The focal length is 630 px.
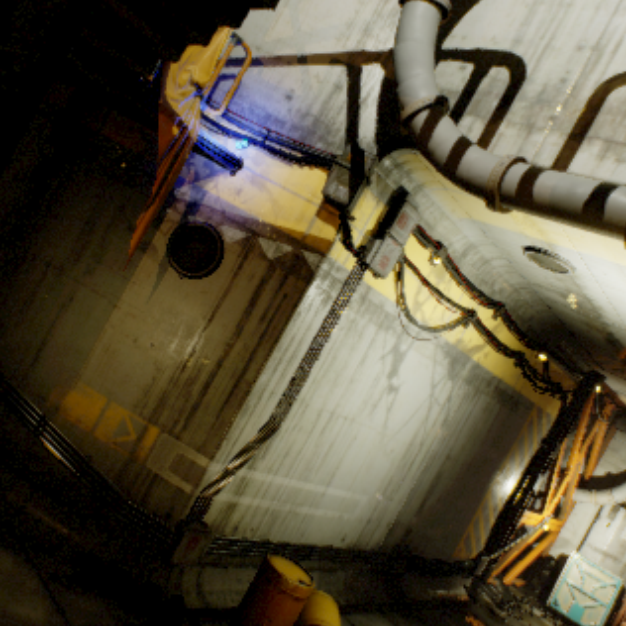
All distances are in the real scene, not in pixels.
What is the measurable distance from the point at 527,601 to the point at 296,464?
46.1 feet

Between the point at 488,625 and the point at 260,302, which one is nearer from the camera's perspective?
the point at 260,302

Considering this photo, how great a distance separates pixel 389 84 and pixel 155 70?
10.8ft

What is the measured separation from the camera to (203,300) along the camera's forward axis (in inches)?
353

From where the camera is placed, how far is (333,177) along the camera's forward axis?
860cm

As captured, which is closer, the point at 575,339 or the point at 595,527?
the point at 575,339

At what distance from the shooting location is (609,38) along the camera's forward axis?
7.46 meters

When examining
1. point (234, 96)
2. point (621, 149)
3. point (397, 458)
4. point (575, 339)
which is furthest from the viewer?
point (575, 339)

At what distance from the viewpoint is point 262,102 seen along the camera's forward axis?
906 centimetres

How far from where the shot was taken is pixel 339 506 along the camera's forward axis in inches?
462

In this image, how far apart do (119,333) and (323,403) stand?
338 centimetres

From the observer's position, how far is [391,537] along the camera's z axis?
1371 cm

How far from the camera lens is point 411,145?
342 inches

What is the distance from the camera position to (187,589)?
30.6 ft

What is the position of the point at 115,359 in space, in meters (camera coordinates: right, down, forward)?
(-2.88, 0.67, 9.01)

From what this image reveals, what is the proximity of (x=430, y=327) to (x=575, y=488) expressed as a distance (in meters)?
13.8

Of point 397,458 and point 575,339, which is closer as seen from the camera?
point 397,458

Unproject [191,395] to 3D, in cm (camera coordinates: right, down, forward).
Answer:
(-175, 116, 892)

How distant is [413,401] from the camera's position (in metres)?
12.2

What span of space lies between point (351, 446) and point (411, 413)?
64.0 inches

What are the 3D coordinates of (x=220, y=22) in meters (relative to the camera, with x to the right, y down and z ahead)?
(-0.98, -3.05, 6.51)

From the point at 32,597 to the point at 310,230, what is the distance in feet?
19.0

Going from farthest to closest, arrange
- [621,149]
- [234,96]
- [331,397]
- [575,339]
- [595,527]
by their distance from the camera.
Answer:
[595,527]
[575,339]
[331,397]
[234,96]
[621,149]
